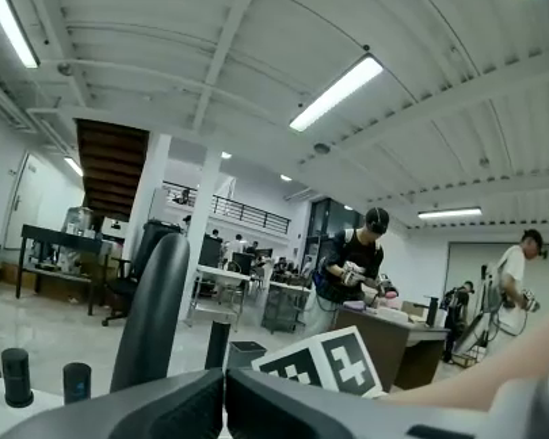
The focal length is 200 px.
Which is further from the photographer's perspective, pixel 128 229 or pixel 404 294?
pixel 404 294

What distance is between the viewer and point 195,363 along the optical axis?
133.7cm

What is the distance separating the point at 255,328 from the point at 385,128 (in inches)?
129.48

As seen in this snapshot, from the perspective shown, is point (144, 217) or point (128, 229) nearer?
point (128, 229)

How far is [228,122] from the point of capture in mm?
3066

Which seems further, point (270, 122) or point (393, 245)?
point (393, 245)

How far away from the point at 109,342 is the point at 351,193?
194.47 inches

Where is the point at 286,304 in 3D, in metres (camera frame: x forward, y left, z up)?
(3.172, -0.239, -1.353)

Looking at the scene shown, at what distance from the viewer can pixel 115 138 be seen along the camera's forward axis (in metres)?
2.919

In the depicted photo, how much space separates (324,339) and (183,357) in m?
1.837

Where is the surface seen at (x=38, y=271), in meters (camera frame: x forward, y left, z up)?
(1.328, 2.661, -0.432)

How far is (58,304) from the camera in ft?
4.663

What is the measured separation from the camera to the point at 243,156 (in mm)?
3402

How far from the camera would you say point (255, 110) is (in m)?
2.779

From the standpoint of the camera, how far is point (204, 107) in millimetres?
2499

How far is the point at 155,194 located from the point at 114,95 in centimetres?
218.7

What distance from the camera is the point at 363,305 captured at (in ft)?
3.905
